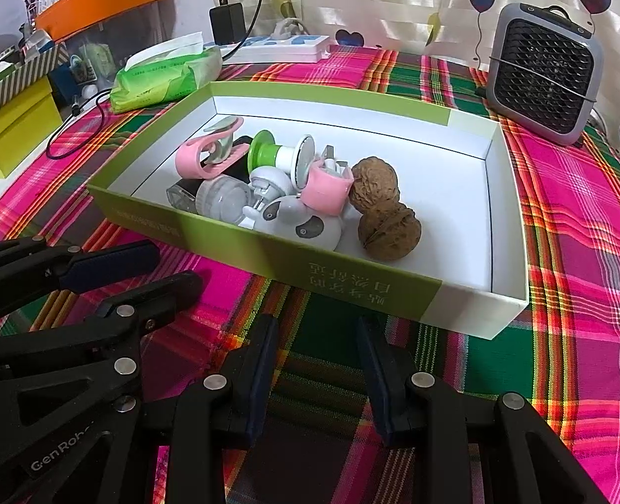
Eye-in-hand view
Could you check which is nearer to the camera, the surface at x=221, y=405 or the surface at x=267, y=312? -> the surface at x=221, y=405
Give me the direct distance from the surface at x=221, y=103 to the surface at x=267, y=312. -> My estimate is 0.20 m.
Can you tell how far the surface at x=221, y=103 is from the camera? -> It's 0.24 m away.
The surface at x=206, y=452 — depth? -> 0.05 m from the camera.
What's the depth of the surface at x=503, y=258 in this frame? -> The surface at x=503, y=258 sits about 0.13 m away.
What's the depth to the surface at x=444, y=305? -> 0.11 m or so.
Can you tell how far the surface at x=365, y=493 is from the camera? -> About 0.09 m from the camera.
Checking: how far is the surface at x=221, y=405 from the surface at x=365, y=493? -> roughly 0.07 m
